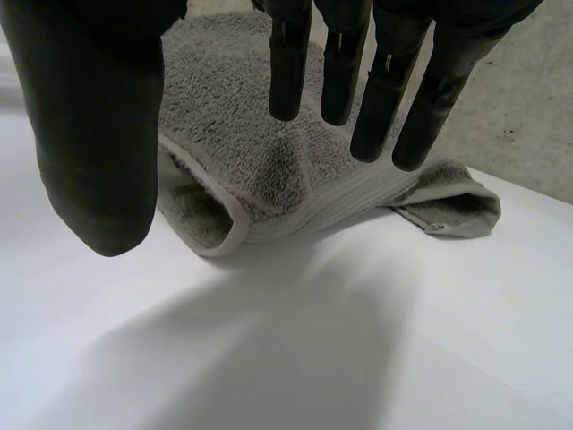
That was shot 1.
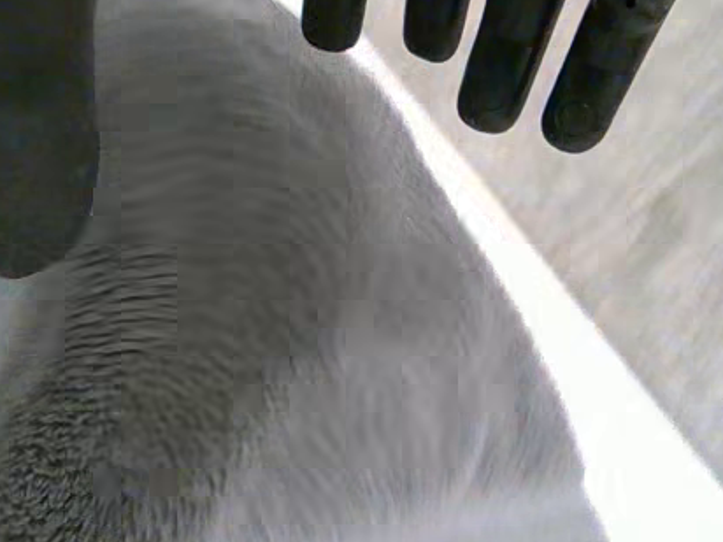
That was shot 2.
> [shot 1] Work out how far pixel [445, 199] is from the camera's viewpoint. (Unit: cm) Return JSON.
{"answer_cm": 32.5}
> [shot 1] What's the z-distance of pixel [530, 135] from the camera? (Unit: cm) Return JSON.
{"answer_cm": 57.1}
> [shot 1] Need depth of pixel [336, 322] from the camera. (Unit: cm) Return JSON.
{"answer_cm": 17.0}
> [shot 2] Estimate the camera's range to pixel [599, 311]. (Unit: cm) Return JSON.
{"answer_cm": 61.5}
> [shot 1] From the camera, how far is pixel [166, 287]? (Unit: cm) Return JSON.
{"answer_cm": 16.5}
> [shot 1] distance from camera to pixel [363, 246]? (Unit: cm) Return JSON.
{"answer_cm": 23.4}
